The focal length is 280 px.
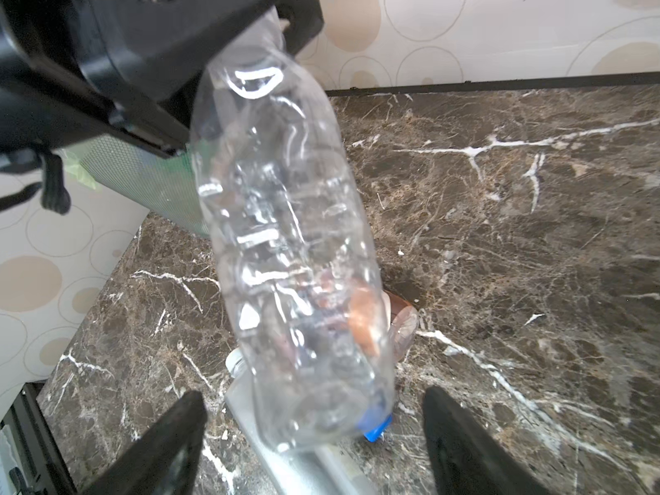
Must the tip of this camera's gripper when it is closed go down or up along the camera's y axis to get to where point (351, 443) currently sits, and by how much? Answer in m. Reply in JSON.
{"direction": "down", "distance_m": 0.134}

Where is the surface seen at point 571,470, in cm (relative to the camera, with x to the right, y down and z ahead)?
(18.0, 15.7, 22.1)

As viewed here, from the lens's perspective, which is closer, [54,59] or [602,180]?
[54,59]

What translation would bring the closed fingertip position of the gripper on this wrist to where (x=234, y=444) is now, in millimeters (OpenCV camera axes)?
(-106, 169, 229)

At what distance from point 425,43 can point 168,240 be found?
0.543 m

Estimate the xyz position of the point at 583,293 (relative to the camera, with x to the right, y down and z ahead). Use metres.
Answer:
(0.223, 0.038, 0.260)

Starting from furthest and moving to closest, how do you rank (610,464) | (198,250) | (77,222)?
(77,222), (198,250), (610,464)

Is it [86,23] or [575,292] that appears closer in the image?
[86,23]

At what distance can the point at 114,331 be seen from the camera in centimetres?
48.8

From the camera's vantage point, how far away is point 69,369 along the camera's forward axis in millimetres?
496

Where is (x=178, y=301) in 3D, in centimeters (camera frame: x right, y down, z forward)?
(-25.6, 8.5, 45.4)

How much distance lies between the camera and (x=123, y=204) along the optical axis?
2.007ft

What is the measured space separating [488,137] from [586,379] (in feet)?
0.837

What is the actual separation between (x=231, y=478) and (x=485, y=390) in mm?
285

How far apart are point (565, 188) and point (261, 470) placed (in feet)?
1.395

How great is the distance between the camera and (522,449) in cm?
23.5

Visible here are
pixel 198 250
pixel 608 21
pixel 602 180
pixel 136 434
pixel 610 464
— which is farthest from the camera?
pixel 198 250

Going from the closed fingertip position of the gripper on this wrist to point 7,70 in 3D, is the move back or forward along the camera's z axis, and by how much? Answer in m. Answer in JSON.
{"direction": "back", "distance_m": 0.034}

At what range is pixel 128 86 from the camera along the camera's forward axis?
0.076 meters

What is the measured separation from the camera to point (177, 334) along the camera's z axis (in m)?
0.425

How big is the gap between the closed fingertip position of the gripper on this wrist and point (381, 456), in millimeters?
226

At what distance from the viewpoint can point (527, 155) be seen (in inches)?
12.91

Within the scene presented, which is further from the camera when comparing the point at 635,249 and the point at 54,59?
the point at 635,249

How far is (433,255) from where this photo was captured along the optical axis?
32.3cm

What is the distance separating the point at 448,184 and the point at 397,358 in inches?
8.03

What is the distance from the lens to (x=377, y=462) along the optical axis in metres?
0.267

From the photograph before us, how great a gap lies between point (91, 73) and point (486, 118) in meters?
0.411
